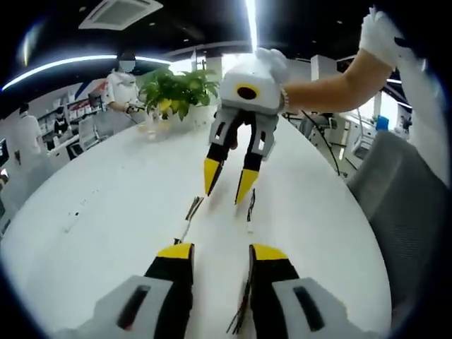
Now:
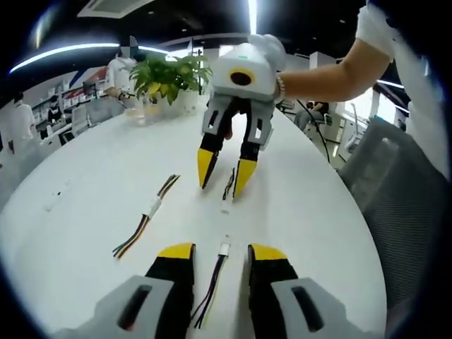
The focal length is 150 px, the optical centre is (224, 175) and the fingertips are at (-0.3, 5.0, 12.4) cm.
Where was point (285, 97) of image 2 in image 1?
[289, 109]
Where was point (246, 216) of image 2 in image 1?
[252, 224]
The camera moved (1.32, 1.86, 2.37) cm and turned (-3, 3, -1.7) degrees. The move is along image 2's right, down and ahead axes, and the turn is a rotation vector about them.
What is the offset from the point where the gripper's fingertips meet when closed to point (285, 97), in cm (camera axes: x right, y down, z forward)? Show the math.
Same point in image 1: (289, 109)
Lens distortion: too large to triangulate
Estimated depth ≈ 22.6 cm
Right of the camera ≈ 11.0 cm
Down from the camera ≈ -14.1 cm
Offset = (right, down, depth) - fingertips = (11.0, -14.1, 22.6) - (-0.3, 5.0, 12.4) = (11.3, -19.1, 10.2) cm
Would the fingertips close on that exact spot? no
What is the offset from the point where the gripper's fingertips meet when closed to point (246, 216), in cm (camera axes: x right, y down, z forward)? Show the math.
Same point in image 1: (252, 224)
Lens distortion: small
Corrected for the turn = (252, 224) rotated by (3, -3, 1.7) degrees = (242, 216)
Parallax in x = 242 - 246 = -4 px, too small to triangulate
Estimated depth ≈ 17.6 cm
Right of the camera ≈ 2.7 cm
Down from the camera ≈ 5.0 cm
Offset = (right, down, depth) - fingertips = (2.7, 5.0, 17.6) - (-0.3, 5.0, 12.4) = (3.0, 0.0, 5.2) cm
Would the fingertips close on that exact spot? no
